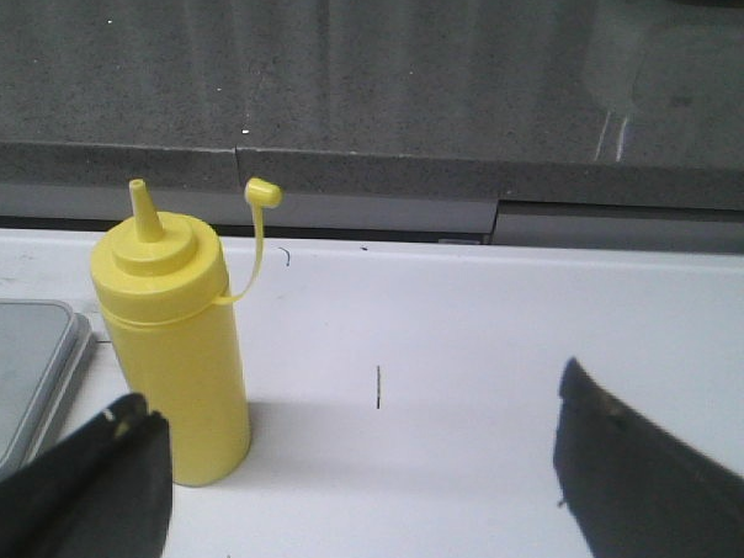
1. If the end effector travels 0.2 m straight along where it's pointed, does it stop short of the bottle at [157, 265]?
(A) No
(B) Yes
A
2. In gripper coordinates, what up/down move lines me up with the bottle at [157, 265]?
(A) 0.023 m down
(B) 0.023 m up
A
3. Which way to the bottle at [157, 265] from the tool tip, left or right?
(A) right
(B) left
B
